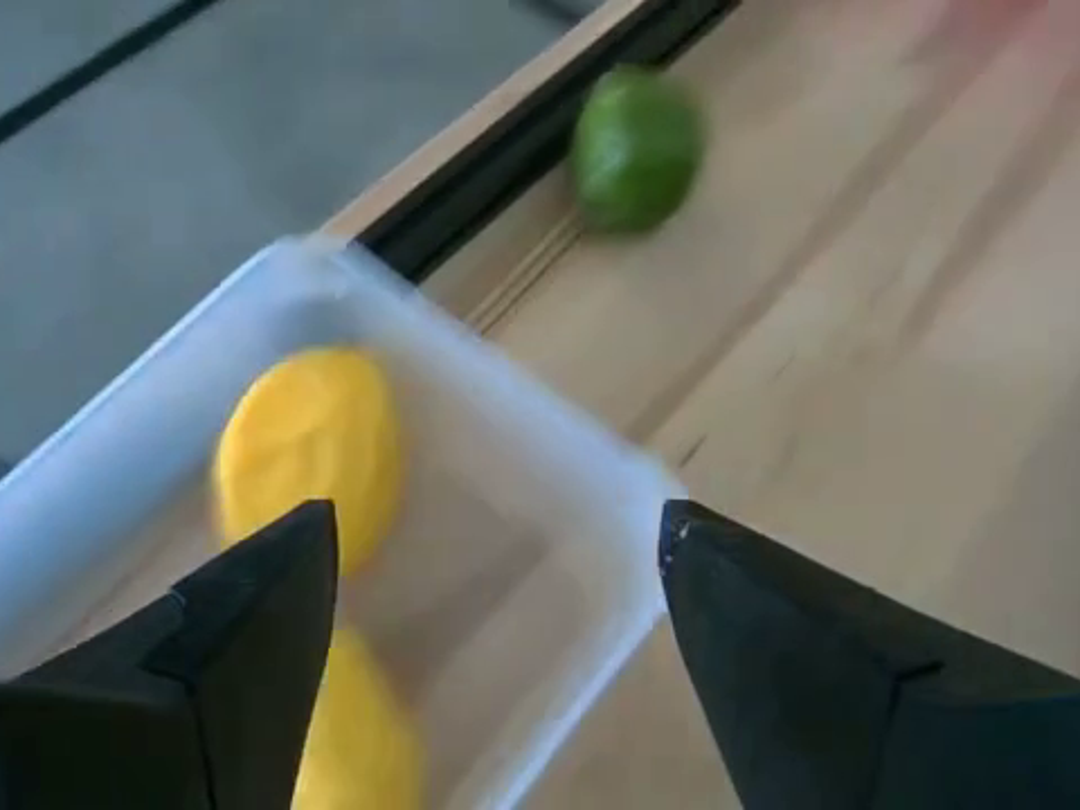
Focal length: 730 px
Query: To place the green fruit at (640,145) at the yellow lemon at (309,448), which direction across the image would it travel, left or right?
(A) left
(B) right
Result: (A) left
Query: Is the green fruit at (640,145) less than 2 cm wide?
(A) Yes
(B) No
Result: (B) No
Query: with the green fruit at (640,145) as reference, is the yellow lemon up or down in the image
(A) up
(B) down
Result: (B) down
